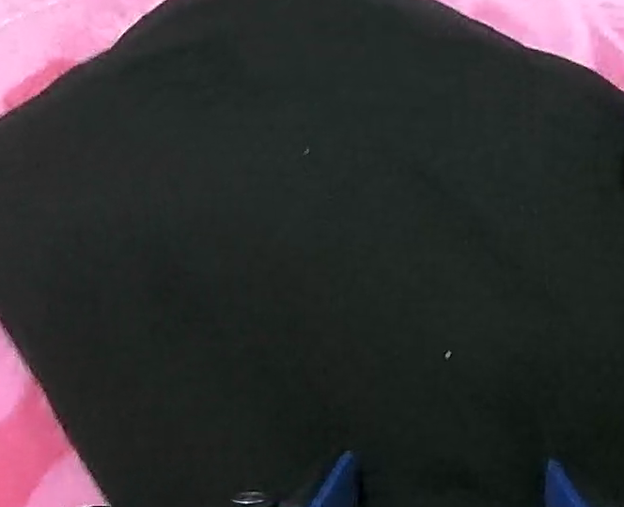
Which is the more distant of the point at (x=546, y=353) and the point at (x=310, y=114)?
point at (x=310, y=114)
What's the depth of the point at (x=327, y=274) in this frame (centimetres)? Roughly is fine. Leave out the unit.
19
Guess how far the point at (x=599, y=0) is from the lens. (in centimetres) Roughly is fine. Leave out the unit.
33
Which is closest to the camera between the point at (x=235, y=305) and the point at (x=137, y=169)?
point at (x=235, y=305)
